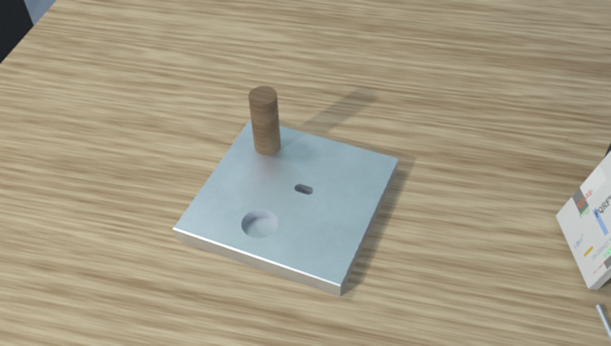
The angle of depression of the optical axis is 47 degrees.
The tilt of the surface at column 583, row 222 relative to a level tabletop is 73 degrees.
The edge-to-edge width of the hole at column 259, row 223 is 1.1 inches.
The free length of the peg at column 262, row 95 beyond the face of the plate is 2.1 inches.
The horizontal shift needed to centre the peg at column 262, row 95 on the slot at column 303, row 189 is 2.2 inches.
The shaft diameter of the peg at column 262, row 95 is 0.9 inches.
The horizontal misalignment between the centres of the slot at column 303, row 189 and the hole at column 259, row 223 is 1.8 inches.
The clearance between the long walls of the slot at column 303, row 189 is 0.3 inches.
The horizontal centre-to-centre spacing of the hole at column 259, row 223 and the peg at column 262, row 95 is 3.2 inches.
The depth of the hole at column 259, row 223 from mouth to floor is 0.3 inches.
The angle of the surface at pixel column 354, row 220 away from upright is 90 degrees.
